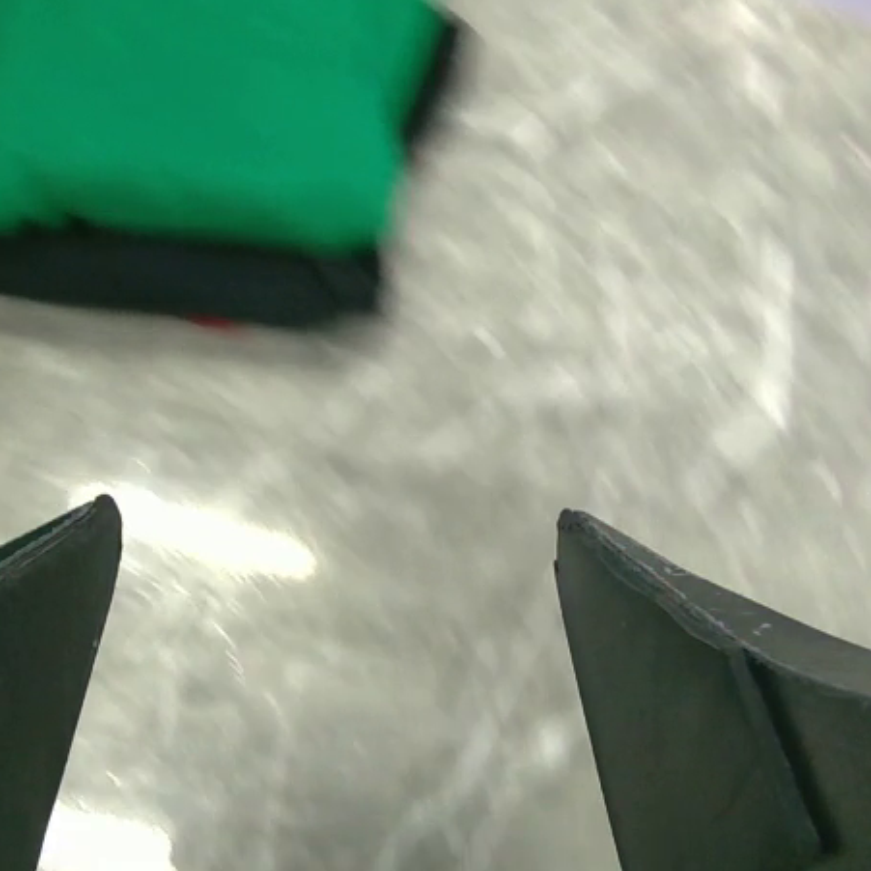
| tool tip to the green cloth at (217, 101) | 7.9 in |
